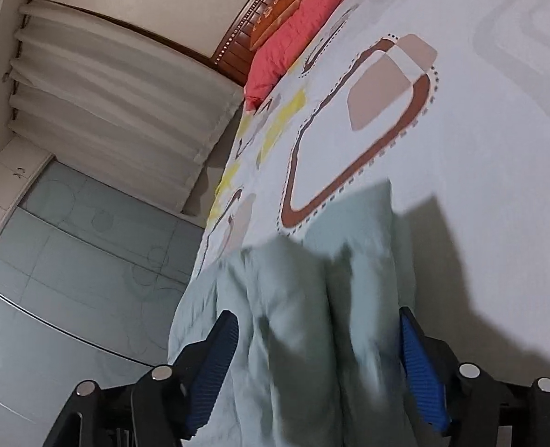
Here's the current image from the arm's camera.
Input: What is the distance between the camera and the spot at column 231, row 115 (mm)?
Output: 1796 millimetres.
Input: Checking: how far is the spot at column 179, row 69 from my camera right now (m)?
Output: 1.537 metres.
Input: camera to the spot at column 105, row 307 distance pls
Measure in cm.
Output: 179.8 centimetres.
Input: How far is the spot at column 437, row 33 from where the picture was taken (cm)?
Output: 21.1 centimetres.
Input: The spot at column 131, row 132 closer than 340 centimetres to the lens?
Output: Yep.
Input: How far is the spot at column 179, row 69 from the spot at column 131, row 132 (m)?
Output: 0.632 metres.
